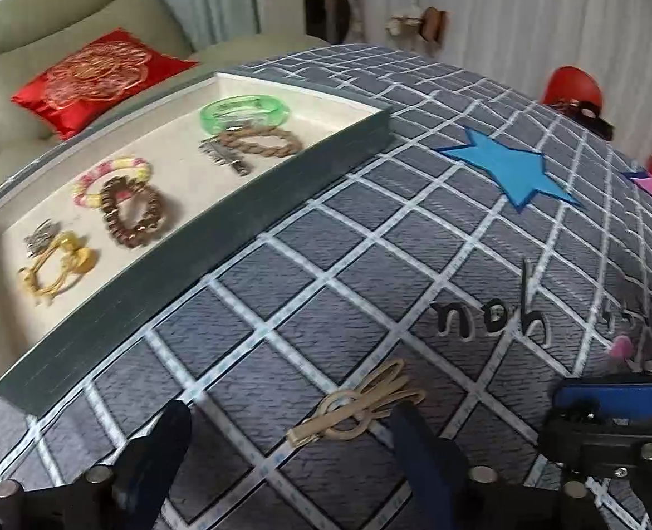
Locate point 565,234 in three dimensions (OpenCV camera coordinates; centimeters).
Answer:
(16.9, -2.8, 19.9)

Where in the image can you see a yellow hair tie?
[56, 269]

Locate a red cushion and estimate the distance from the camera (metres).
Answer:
(103, 74), 0.647 metres

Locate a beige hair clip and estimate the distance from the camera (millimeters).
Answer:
(359,403), 120 millimeters

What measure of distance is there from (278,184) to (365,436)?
12.7 centimetres

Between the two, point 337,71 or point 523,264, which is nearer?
point 523,264

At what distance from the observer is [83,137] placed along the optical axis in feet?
0.78

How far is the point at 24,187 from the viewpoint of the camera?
205 millimetres

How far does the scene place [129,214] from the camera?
0.19 metres

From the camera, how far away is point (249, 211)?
16.8 cm

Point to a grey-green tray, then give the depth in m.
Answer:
(176, 280), 0.149 m

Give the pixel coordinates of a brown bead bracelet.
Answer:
(134,211)

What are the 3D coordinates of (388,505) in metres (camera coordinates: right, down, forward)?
(0.024, 0.081, 0.096)

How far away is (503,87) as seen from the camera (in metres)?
0.43

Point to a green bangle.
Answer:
[245,111]

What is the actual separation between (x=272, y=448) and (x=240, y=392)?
0.03 metres

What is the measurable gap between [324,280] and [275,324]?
0.03 metres

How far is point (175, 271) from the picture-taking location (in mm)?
145

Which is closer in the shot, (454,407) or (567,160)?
(454,407)

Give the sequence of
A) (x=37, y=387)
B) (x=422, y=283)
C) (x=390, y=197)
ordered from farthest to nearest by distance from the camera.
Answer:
1. (x=390, y=197)
2. (x=422, y=283)
3. (x=37, y=387)

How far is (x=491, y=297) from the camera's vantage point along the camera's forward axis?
0.16m

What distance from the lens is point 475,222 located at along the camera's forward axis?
19.7 centimetres

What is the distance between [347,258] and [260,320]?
2.17 inches
